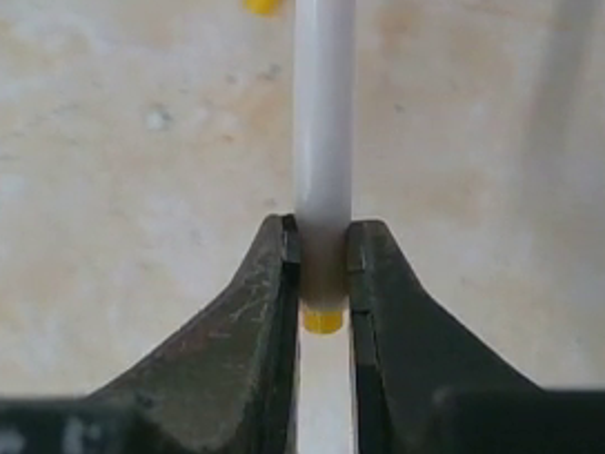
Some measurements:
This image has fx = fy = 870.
Q: distance between point x=181, y=250 and point x=70, y=290 (millimetres)? Just the number.
48
what's the real distance point x=308, y=386 to point x=221, y=250
[millimetres] Just the number.
47
Need to know the nearer one: point x=308, y=386 or point x=397, y=346.
point x=397, y=346
Tell me the depth offset from point x=345, y=114 to point x=221, y=250. [millimetres] Just the number.
129
From where this photo was taken, how far away is point x=285, y=105 (millimetres)? Just the number.
249
